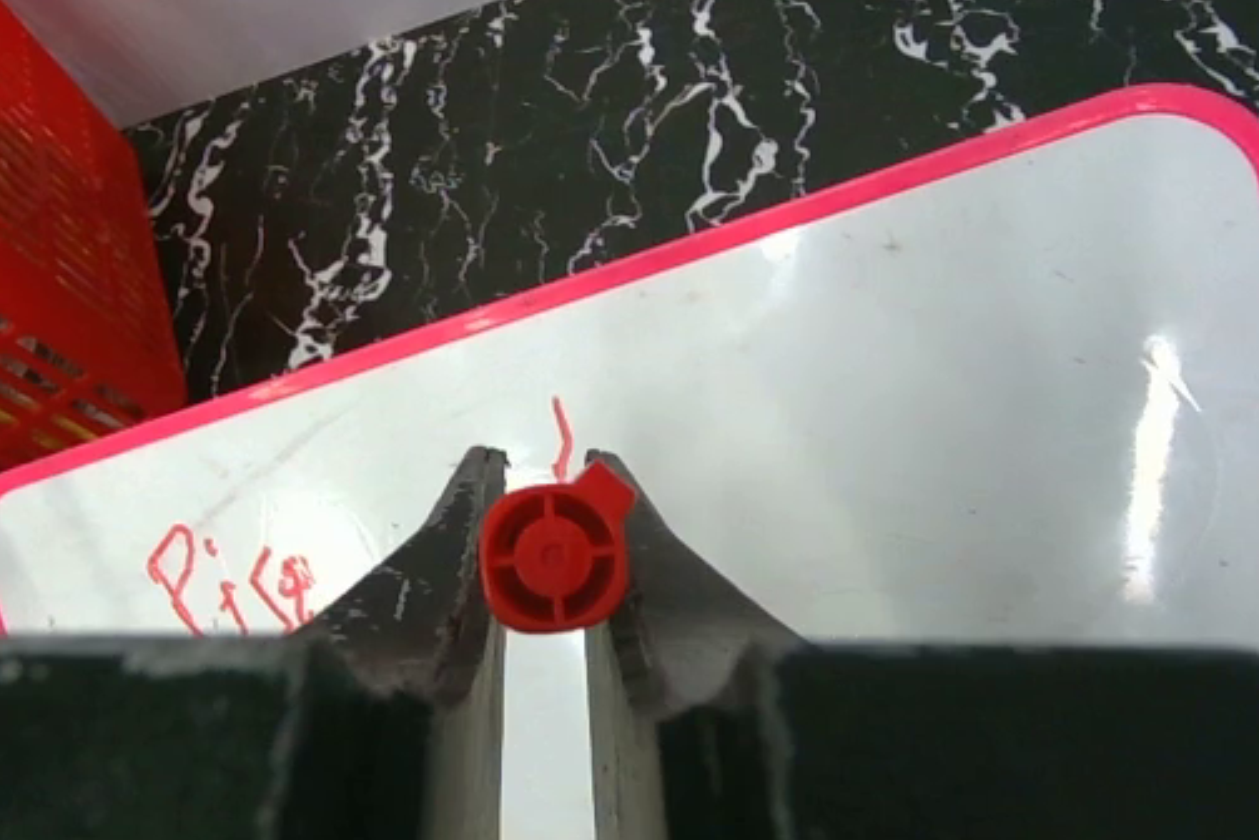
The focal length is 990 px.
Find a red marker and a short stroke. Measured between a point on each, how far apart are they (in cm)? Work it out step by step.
Red marker: pixel (558, 557), depth ≈ 9.7 cm
Short stroke: pixel (565, 427), depth ≈ 23.0 cm
Gap in the image plane ≈ 0.3 cm
Depth gap = 23.0 - 9.7 = 13.3 cm
Straight-line distance = √(gap in the image plane² + depth gap²) = √(0.3² + 13.3²) = 13.3 cm
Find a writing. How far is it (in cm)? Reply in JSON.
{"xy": [221, 582], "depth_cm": 26.1}
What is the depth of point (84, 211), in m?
0.54
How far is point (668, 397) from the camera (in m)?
0.22
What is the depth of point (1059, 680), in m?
0.03
